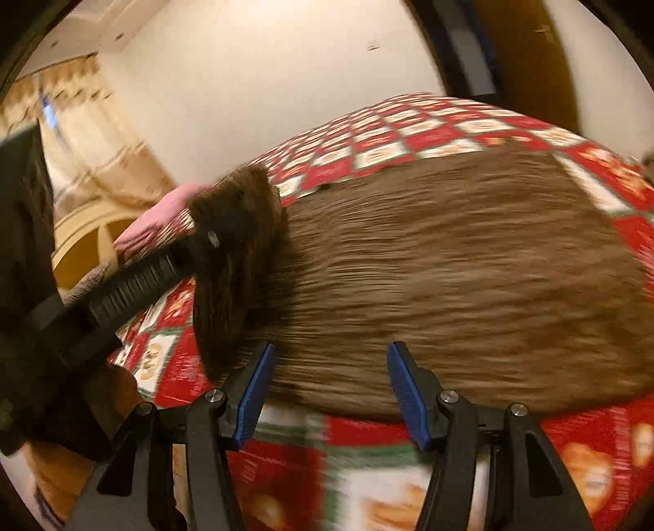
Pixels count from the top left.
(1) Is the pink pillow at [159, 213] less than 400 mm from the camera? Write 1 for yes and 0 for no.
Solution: 0
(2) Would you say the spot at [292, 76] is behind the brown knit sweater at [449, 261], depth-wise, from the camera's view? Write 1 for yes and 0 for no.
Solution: 1
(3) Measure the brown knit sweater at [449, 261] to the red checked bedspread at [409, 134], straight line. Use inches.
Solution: Approximately 13.9 in
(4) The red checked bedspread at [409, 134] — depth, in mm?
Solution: Approximately 380 mm
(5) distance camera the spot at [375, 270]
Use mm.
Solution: Approximately 165 mm
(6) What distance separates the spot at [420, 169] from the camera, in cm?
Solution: Approximately 23.4 cm
